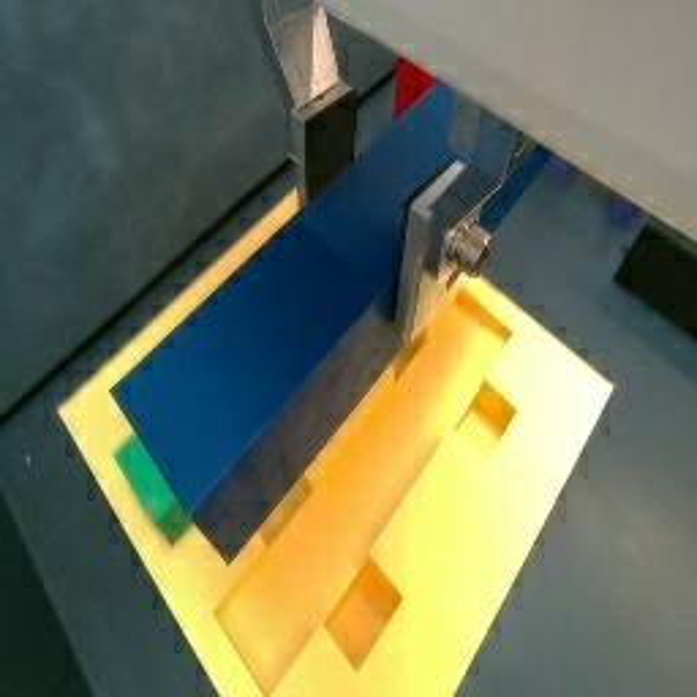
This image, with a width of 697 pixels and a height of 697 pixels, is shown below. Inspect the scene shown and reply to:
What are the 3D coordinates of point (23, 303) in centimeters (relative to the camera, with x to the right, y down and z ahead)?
(-22.5, -2.6, 30.0)

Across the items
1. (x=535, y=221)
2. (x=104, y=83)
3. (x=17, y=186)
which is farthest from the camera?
(x=535, y=221)

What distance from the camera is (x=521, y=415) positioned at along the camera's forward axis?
0.24 metres

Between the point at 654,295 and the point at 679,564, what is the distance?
0.501 ft

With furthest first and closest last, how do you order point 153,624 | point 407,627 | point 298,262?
point 153,624 → point 407,627 → point 298,262

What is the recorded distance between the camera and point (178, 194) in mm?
351

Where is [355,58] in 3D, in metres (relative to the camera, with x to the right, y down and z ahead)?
(0.015, -0.225, 0.434)

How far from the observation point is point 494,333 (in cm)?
27.0

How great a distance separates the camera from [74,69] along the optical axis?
306 mm

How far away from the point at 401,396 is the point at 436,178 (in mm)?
153

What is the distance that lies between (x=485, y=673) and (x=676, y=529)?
0.14 meters

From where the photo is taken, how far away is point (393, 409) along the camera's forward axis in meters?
0.25

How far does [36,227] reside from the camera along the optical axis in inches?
11.85

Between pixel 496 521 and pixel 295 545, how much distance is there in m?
0.10

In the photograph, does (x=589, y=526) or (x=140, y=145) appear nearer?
(x=589, y=526)

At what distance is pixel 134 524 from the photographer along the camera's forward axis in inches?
8.58

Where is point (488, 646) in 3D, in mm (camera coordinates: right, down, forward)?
(84, 125, 238)

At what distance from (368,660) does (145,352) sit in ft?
0.60

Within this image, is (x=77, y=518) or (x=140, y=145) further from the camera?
(x=140, y=145)

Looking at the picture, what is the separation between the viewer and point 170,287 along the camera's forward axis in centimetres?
35.2

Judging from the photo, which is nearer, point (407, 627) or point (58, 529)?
point (407, 627)

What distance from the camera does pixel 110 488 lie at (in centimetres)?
22.6

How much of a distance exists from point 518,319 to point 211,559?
20.5 cm
